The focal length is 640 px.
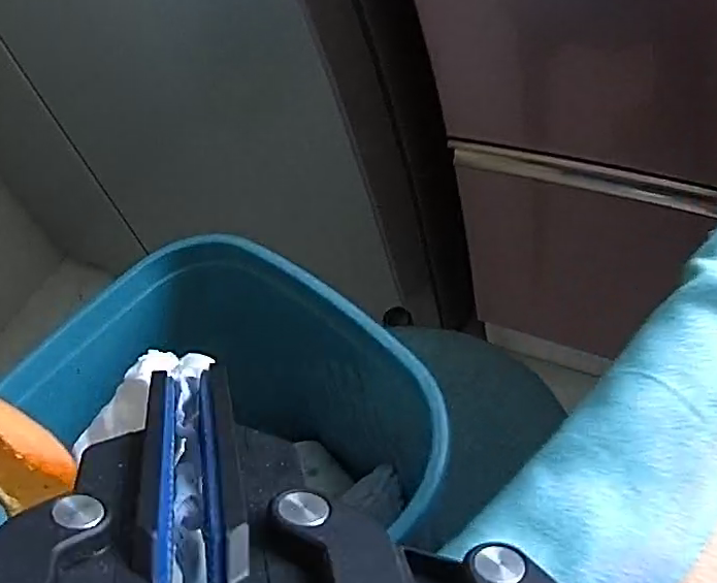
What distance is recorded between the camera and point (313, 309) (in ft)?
0.905

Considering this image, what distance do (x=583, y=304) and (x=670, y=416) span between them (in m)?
0.645

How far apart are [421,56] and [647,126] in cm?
24.7

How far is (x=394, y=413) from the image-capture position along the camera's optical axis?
26.1 cm

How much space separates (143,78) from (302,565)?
2.262 ft

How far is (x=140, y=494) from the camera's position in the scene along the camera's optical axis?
0.273 ft

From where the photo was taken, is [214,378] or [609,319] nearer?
[214,378]

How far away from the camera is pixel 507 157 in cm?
64.2

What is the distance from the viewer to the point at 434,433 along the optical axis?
0.716ft

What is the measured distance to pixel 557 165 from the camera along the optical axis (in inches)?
24.32

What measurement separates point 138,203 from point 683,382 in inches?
35.43

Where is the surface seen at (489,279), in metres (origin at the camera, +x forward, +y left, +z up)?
(0.815, -0.172, 0.014)

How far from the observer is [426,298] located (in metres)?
0.850

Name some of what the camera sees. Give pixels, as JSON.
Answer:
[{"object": "crumpled white paper tissue", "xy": [118, 414]}]

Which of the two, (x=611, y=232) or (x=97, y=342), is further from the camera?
(x=611, y=232)

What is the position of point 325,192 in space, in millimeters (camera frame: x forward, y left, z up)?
(686, 35, 107)

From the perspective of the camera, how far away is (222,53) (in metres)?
0.573

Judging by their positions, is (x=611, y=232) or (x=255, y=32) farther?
(x=611, y=232)
